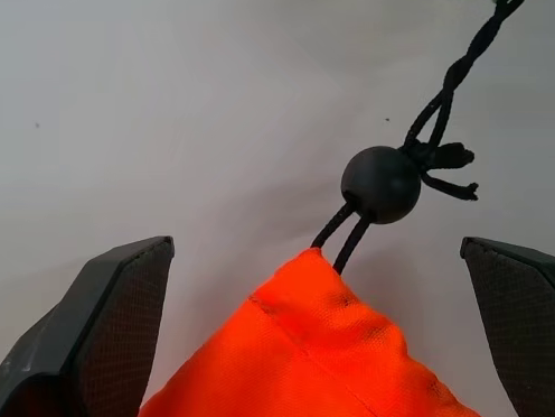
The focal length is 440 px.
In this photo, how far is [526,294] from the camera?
0.259 ft

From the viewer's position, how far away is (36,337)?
61mm

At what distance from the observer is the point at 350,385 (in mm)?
84

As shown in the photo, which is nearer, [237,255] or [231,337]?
[231,337]

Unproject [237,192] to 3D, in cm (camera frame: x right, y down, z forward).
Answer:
(-1.1, -0.5, 12.4)

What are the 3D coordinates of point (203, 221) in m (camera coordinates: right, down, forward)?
(-0.020, 0.003, 0.119)

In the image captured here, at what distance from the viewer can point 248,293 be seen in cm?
11.2

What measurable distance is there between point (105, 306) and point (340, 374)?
0.152ft

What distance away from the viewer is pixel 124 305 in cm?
7.5

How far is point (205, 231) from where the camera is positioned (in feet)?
0.387

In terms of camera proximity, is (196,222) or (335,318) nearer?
(335,318)

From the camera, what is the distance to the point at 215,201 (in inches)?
4.82

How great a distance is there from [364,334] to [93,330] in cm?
5.1

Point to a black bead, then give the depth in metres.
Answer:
[381,184], 0.098 metres

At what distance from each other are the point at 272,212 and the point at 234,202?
0.036 feet

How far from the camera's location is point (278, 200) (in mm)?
124

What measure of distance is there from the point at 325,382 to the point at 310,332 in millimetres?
10

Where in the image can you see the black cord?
[453, 77]
